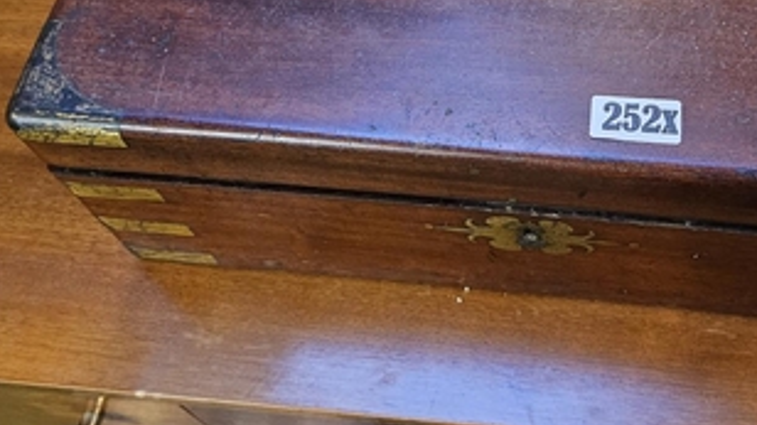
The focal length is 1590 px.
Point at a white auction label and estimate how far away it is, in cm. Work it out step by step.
Pixel: (635, 119)
Edges: (591, 114), (679, 124)
Span in the image = sqrt((679 - 591)^2 + (124 - 114)^2) = 89 px
Actual span: about 3.8 cm
Depth = focal length * actual span / span in the image = 1590 * 3.8 / 89 = 67.9 cm
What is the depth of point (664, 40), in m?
0.704
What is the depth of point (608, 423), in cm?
73.1
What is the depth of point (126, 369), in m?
0.747
